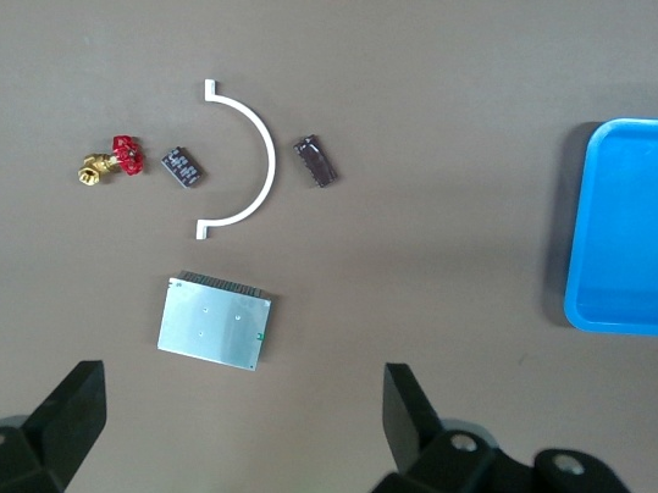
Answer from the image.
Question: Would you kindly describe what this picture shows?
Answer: A top-down view of a plain grey-brown surface holding a brass valve with a red handle, two dark cylindrical parts, a white curved piece, a silver metal box and a blue tray, with black gripper parts at the bottom edge.

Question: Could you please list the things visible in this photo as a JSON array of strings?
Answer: ["brass valve with a red handle", "dark capacitor with pale markings", "dark brown capacitor", "white curved piece", "silver metal box", "blue tray", "black gripper fingers"]

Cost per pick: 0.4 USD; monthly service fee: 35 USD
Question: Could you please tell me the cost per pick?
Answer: 0.4 USD

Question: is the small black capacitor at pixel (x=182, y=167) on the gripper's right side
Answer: no

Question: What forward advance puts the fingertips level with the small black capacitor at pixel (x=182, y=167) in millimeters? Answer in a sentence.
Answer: Measured along the approach axis, the fingertips are short of the small black capacitor at pixel (x=182, y=167) by 424 mm.

